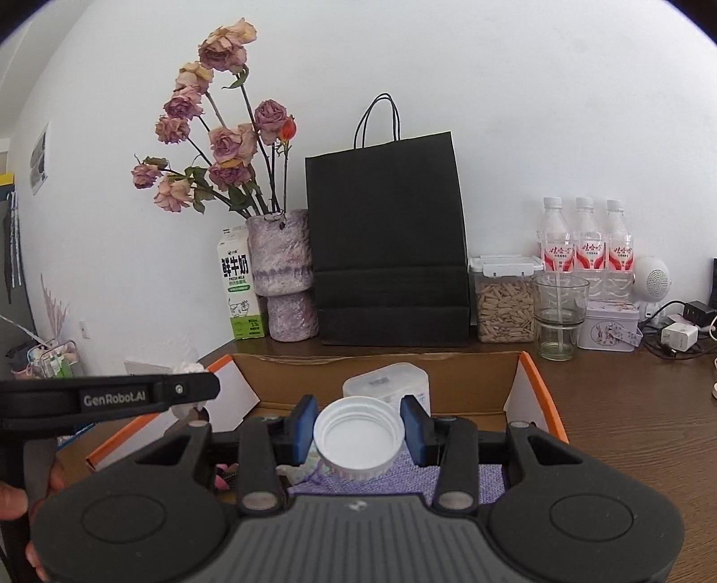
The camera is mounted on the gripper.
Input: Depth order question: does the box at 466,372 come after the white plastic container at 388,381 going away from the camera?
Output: Yes.
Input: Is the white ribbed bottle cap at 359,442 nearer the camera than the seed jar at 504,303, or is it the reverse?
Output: The white ribbed bottle cap.
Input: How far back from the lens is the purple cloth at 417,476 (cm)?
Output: 19.7 cm.
